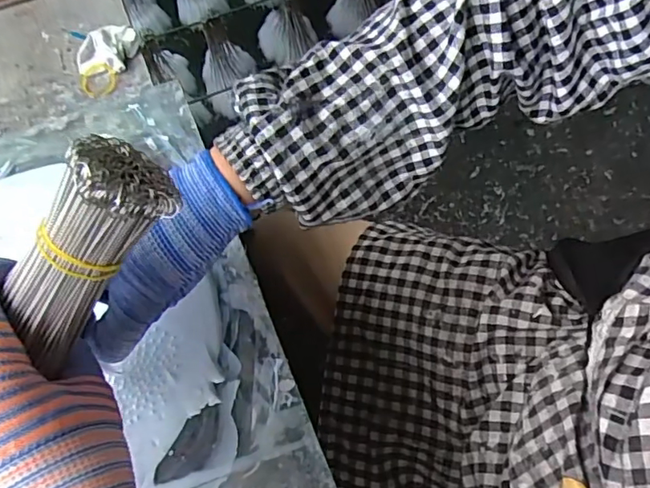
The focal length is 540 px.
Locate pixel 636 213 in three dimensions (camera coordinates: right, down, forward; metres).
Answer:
(0.660, -0.065, 1.149)

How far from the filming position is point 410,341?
0.508m

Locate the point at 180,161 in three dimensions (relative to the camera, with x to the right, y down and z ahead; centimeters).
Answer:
(-11.2, -6.4, 42.1)

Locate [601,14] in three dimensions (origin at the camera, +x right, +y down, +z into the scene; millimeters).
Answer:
(143, -119, 280)

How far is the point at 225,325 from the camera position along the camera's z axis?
1.201 ft

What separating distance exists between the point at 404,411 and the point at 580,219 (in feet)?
2.696

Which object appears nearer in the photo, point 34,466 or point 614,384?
point 34,466

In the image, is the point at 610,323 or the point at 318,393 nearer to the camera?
the point at 610,323

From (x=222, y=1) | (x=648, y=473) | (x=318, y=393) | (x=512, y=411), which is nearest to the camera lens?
(x=648, y=473)

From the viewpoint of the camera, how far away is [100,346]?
0.963 ft

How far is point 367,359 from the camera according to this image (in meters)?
0.530

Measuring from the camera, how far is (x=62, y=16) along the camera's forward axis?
1.623 ft

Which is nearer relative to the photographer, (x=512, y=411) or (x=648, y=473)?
(x=648, y=473)

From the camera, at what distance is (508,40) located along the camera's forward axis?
11.45 inches

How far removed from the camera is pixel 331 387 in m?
0.523

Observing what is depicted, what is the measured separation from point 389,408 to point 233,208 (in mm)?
304

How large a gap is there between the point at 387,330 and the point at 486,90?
10.55 inches

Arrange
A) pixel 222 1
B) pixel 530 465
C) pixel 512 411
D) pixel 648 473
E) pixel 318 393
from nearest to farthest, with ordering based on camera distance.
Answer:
pixel 648 473, pixel 530 465, pixel 512 411, pixel 318 393, pixel 222 1

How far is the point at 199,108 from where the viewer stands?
107.0cm

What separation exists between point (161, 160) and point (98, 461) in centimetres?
25.9

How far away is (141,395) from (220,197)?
145 mm

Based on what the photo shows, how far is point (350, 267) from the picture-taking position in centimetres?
55.4

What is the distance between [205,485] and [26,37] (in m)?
0.410
